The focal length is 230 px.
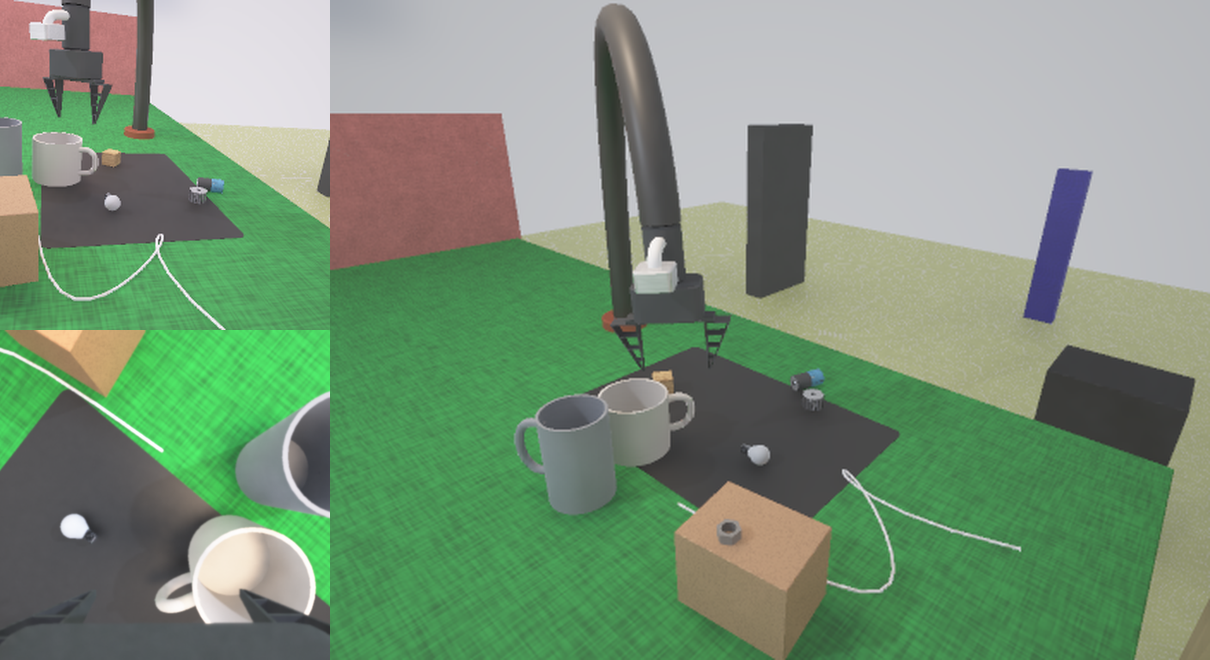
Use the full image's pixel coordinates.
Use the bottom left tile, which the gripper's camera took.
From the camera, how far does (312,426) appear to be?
0.191 metres

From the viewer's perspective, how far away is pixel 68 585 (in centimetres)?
25.7

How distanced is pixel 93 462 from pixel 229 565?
7.30 inches

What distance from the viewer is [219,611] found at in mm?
203

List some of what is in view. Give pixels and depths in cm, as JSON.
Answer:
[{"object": "bulb", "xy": [77, 529], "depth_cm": 23.2}, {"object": "mug", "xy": [239, 569], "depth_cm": 24.2}]

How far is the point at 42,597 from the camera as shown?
260 mm

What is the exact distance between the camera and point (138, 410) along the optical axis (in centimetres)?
24.8

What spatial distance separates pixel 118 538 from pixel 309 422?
21.1 centimetres

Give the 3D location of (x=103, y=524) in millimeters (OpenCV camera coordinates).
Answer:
(-68, 33, 253)

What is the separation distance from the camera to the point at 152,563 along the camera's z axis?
0.251 m

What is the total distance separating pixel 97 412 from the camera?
0.820ft

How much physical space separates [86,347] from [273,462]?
165mm

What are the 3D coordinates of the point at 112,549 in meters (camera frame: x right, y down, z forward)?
(-0.058, 0.060, 0.253)

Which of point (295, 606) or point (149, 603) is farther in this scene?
point (149, 603)

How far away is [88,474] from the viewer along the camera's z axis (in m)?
0.253

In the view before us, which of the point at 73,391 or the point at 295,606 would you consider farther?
the point at 73,391

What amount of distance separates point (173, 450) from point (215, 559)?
12.5 cm
